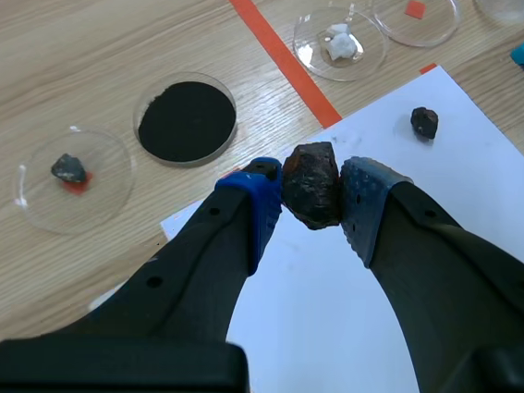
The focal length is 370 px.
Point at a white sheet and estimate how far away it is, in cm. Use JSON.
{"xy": [463, 161], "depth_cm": 31.7}
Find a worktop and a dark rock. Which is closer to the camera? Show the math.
Worktop: at (83, 33), depth ≈ 35.2 cm
Dark rock: at (311, 180), depth ≈ 14.0 cm
Depths: 14.0 < 35.2
Closer to the camera: dark rock
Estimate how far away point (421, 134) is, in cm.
31.8
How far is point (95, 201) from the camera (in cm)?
29.1
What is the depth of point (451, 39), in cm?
36.7
